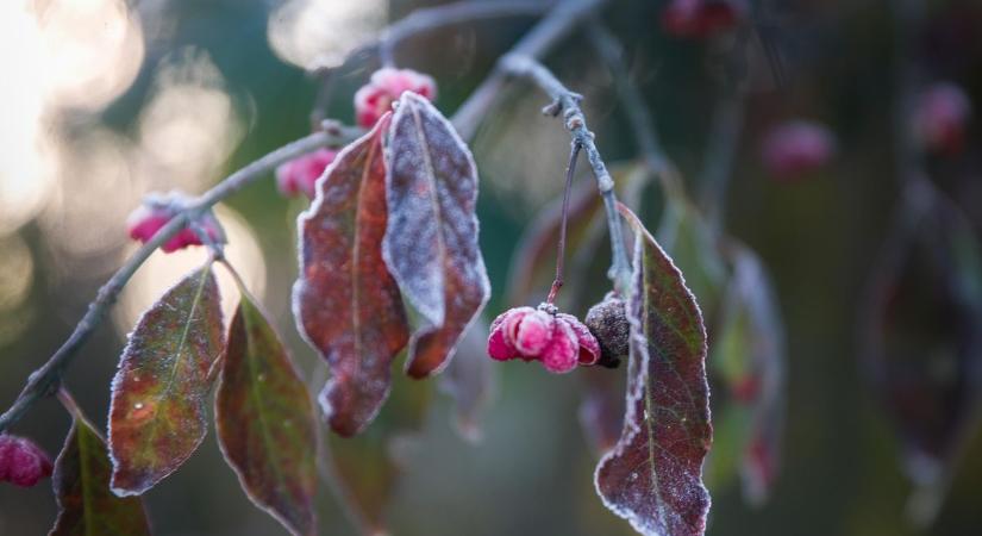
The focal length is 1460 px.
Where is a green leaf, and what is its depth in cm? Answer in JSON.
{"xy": [164, 385], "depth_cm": 22.1}
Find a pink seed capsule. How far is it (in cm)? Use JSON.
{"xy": [389, 93], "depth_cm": 25.1}
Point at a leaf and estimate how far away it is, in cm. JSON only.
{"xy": [351, 285], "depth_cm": 22.1}
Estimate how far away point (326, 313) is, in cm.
22.0
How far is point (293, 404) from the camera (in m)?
0.24
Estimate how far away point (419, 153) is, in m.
0.21
